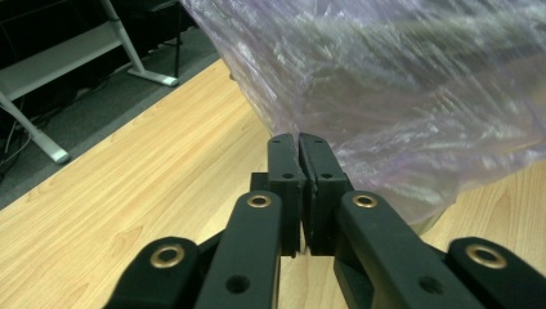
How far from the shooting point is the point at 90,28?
176.5 centimetres

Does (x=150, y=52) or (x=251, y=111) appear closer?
(x=251, y=111)

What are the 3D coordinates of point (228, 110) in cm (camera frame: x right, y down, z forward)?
(-6.5, -6.7, 42.3)

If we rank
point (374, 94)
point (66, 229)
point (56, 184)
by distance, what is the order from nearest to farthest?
point (374, 94) < point (66, 229) < point (56, 184)

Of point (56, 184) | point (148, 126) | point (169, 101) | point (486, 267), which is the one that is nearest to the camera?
point (486, 267)

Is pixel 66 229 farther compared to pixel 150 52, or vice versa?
pixel 150 52

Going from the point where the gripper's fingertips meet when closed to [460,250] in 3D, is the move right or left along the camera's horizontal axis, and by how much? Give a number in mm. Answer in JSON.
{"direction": "right", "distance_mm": 29}

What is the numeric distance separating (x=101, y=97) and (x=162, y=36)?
676 millimetres

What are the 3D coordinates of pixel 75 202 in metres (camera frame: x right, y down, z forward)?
(-0.234, 0.058, 0.329)

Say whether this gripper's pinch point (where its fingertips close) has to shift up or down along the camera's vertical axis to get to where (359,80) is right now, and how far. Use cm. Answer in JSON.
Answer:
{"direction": "up", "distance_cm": 4.1}

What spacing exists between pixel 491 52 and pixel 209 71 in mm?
466

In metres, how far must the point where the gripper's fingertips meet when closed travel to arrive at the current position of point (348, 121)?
0.04

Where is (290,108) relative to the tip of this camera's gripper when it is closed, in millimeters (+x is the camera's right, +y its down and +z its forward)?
(-2, -27, 14)

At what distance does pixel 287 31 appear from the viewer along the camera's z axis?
0.464 ft

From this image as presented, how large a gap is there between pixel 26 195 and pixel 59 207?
66 millimetres

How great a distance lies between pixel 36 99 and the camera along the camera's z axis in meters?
1.71

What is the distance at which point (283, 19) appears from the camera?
0.474 feet

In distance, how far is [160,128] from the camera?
1.360 ft

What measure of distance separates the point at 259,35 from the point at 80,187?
32.7 cm

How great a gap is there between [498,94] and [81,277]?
1.127 ft

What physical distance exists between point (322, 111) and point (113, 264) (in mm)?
253

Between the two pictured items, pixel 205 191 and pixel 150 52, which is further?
pixel 150 52

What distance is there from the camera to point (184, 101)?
1.505 ft

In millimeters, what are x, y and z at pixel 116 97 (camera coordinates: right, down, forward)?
(-1023, -375, 1828)

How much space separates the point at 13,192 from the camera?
1311mm

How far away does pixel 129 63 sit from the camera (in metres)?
2.05

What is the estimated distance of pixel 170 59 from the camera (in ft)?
6.87
